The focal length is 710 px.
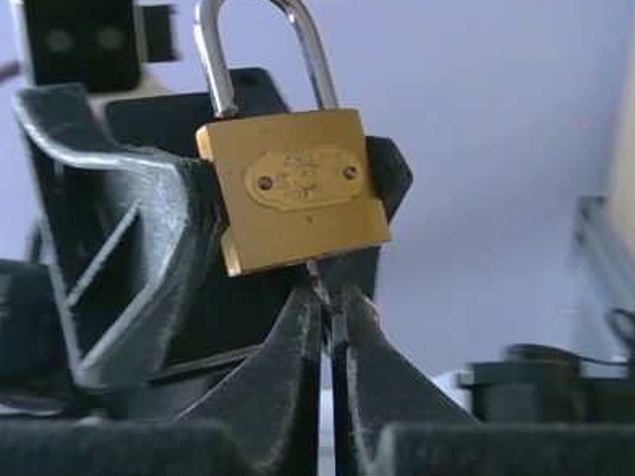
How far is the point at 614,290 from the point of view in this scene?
0.637 metres

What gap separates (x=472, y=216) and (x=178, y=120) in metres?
0.540

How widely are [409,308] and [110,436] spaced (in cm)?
77.9

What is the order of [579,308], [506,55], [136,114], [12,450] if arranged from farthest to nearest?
[579,308] > [506,55] > [136,114] > [12,450]

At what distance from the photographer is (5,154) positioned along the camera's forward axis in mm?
756

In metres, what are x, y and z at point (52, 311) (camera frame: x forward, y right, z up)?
(0.276, -0.103, -0.029)

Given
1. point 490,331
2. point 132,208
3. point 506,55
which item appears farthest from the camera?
point 490,331

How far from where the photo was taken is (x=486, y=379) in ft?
1.572

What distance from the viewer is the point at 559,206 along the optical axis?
28.81 inches

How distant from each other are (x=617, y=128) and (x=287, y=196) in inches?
23.04

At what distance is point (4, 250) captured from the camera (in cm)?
81.1

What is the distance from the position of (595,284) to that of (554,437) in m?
0.714

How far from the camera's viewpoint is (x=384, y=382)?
0.091 meters

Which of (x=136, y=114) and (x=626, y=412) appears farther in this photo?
(x=626, y=412)

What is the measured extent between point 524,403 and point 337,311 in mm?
375

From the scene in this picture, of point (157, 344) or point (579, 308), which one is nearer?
point (157, 344)

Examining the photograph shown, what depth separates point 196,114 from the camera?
9.92 inches

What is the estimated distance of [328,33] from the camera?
66.5 centimetres

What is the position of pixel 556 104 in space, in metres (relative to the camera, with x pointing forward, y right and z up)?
(0.681, 0.234, 0.131)

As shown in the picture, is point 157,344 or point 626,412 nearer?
point 157,344

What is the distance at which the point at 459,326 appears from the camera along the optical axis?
2.654ft

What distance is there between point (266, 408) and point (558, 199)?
2.287 feet

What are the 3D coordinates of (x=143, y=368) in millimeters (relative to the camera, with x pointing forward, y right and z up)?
(185, -45, -34)
